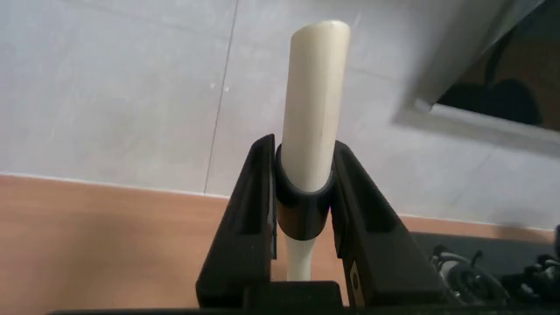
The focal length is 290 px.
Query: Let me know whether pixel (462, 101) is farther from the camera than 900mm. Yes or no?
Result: No.
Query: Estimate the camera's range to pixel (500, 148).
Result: ~82.7cm.
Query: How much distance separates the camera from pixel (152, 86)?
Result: ~55.9cm.
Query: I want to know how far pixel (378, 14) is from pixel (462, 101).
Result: ~23.7cm.
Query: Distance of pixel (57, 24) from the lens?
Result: ~47.7cm.
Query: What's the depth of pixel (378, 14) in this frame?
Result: ~55.0cm.
